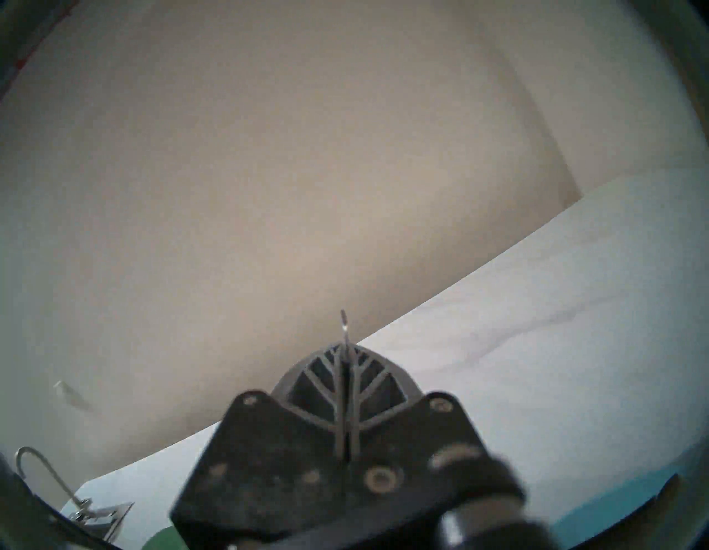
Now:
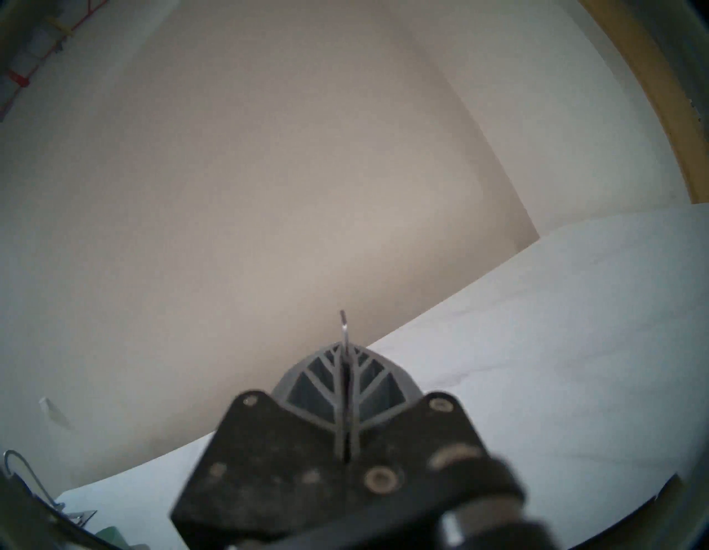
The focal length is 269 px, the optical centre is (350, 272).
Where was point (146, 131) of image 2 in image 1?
[173, 77]
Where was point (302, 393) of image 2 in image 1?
on the gripper
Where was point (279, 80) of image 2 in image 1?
[322, 19]
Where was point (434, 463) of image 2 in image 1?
on the gripper
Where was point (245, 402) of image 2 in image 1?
on the gripper
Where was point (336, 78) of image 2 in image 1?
[384, 18]
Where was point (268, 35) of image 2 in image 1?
out of view
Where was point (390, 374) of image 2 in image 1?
on the gripper
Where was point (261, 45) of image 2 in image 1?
out of view
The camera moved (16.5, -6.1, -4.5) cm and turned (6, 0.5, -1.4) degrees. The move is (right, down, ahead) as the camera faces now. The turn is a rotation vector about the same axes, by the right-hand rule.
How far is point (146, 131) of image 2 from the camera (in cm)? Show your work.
In image 1: (173, 77)
Lens distortion: too large to triangulate
Depth by eye ≈ 82.4 cm
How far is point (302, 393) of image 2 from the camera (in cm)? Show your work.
In image 1: it moves with the camera, so can't triangulate
Depth by eye ≈ 8.9 cm
